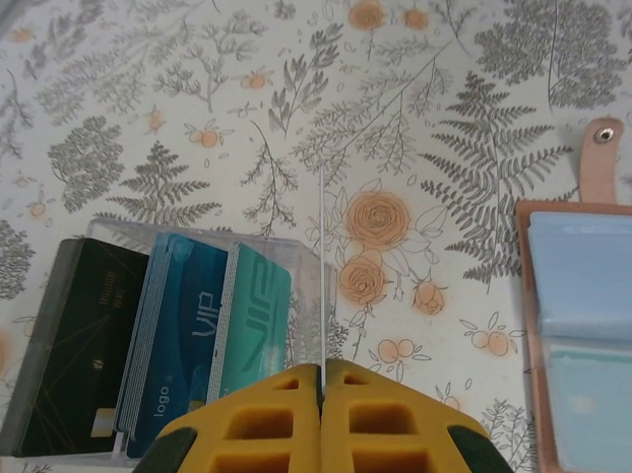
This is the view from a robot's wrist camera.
Query: Which is at less depth: the spot at <32, 178> or the spot at <373, 325>?
Result: the spot at <373, 325>
Query: Please give distance of the spot at <232, 227> from the spot at <355, 200>. Use mm.
Result: 80 millimetres
Query: Tell me the depth offset from the spot at <100, 324> to the spot at <455, 360>. Use mm.
Result: 49 millimetres
Query: How far does the spot at <232, 227> lie from the point of view of this shot in mm?
Result: 253 millimetres
Query: From where this photo was taken, how far away is the spot at <355, 200> in mm?
Result: 257 millimetres
Query: What distance is there between the spot at <373, 325> and the spot at <455, 360> in mm?
Result: 48 millimetres
